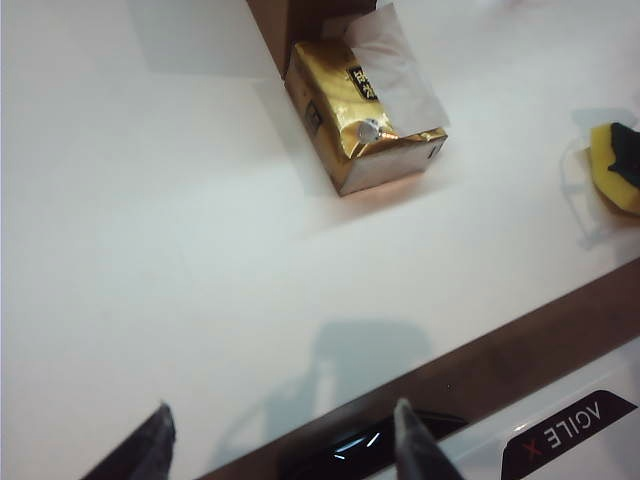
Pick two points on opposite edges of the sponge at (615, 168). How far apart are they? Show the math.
Real size ≈ 8.4 cm
Edges: (615, 123), (615, 204)
Size in the image = 204 − 123 = 81 px
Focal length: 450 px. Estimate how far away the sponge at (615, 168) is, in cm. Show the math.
Distance from the camera = focal length × real size / size in the image = 450 × 8.4 / 81 = 46.7 cm
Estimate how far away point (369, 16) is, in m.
0.424
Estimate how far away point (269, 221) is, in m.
0.400
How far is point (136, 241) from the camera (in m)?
0.371
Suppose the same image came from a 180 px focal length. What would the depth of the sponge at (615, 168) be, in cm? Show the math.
Distance from the camera = focal length × real size / size in the image = 180 × 8.4 / 81 = 18.7 cm
